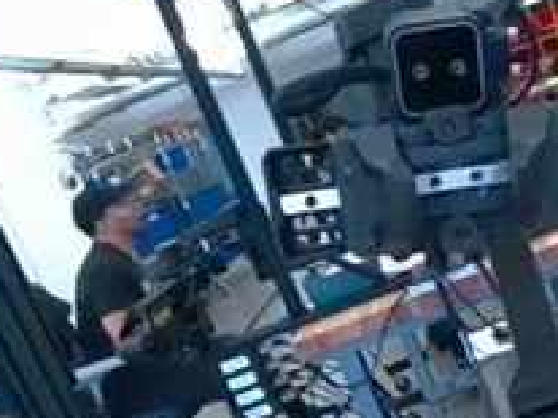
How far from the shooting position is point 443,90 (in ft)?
1.546

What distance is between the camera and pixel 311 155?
47.7cm

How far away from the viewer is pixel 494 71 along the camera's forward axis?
46.7 cm

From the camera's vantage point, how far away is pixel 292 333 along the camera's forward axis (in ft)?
6.844

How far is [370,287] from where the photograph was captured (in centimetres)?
209.7

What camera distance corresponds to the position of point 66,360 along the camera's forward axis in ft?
2.336

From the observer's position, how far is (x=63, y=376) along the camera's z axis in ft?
2.281

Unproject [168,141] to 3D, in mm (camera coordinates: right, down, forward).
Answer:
(-603, -374, 5253)

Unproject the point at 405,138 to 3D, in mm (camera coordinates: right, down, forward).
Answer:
(68, -37, 459)

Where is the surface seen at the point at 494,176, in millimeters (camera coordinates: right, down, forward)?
(114, -17, 449)

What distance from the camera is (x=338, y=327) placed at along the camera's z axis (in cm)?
197.4

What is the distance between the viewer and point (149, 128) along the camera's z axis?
5.272m
